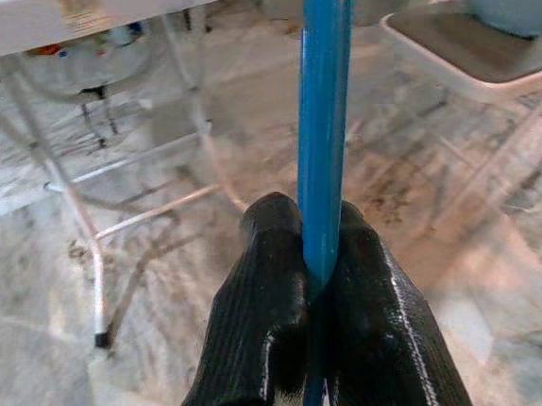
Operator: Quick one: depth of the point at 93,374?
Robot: 0.848 metres.
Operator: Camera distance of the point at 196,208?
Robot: 1.125 metres.
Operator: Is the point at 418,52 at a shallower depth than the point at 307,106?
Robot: No.
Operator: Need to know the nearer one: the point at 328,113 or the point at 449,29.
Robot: The point at 328,113.
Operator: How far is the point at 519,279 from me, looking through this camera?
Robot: 0.940 metres.
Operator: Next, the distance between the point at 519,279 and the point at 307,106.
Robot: 1.083 metres.
